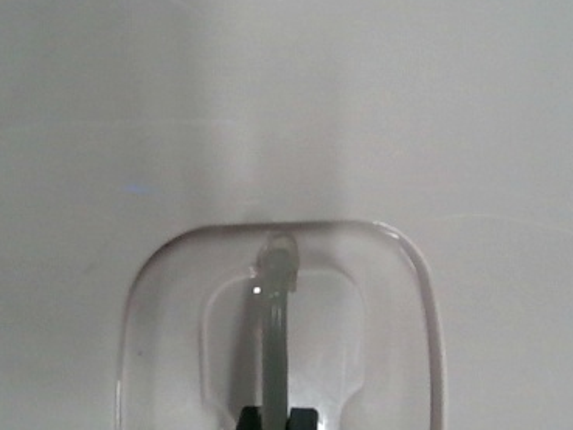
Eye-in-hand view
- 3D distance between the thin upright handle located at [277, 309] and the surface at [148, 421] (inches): 2.0
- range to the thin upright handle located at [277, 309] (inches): 6.6
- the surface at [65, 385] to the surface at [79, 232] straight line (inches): 1.7
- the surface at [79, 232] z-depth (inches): 6.3
